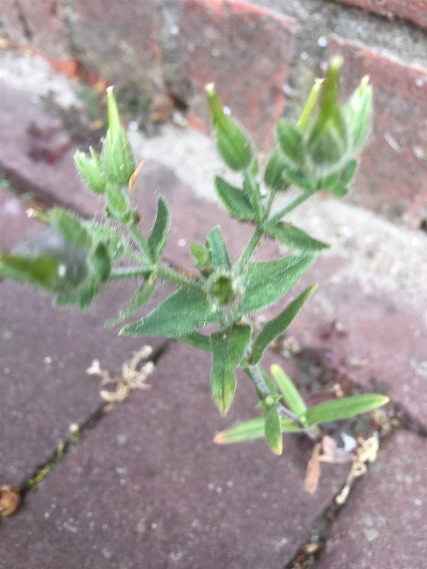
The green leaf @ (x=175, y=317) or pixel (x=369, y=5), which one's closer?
the green leaf @ (x=175, y=317)
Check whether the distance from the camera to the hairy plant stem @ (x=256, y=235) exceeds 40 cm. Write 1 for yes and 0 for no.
0
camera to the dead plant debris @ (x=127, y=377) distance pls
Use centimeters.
29.3 cm
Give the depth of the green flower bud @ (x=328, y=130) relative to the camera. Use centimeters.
17.7 cm
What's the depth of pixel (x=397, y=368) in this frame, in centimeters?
29.5 cm
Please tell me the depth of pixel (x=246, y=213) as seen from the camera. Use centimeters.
21.5 cm
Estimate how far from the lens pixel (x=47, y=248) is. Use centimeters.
17.8 cm
